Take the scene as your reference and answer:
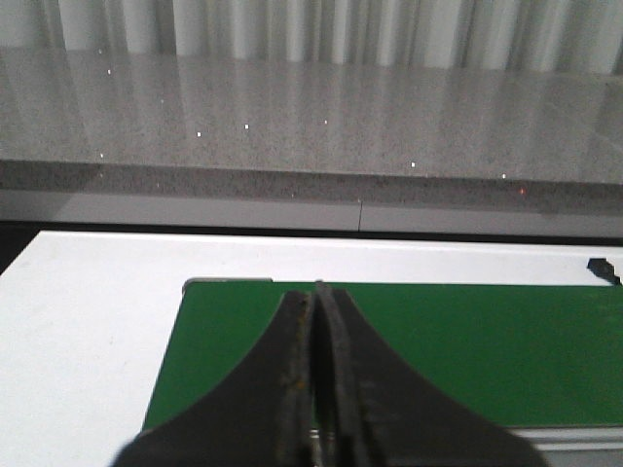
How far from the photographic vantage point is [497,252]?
623 mm

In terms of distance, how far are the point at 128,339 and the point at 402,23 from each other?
0.935 m

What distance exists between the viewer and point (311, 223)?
63.0cm

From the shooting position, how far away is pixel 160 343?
462mm

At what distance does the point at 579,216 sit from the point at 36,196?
2.297 ft

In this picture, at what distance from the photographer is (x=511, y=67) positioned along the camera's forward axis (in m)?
1.160

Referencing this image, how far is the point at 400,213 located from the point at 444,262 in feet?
0.271

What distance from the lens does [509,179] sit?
0.592m

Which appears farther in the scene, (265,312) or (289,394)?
(265,312)

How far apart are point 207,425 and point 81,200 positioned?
0.622m

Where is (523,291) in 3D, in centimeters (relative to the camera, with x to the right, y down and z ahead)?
(19.5, 7.3, 44.3)

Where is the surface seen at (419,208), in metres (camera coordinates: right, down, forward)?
(0.139, -0.004, 0.621)

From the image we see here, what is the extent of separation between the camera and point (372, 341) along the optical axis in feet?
0.300

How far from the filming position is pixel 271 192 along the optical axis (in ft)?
1.981

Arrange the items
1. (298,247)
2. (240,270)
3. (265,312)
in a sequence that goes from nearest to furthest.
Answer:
(265,312) → (240,270) → (298,247)

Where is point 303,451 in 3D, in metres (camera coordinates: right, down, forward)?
(-0.001, 0.033, 0.066)

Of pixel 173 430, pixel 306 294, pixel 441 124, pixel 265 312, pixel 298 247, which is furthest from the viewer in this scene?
pixel 441 124

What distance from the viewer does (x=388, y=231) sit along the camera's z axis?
2.098 ft

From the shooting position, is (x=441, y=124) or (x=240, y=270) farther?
(x=441, y=124)

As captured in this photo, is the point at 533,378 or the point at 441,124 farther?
the point at 441,124

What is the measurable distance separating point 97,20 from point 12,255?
709 millimetres

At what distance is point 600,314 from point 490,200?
0.220 m

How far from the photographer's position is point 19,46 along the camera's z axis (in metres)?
1.145
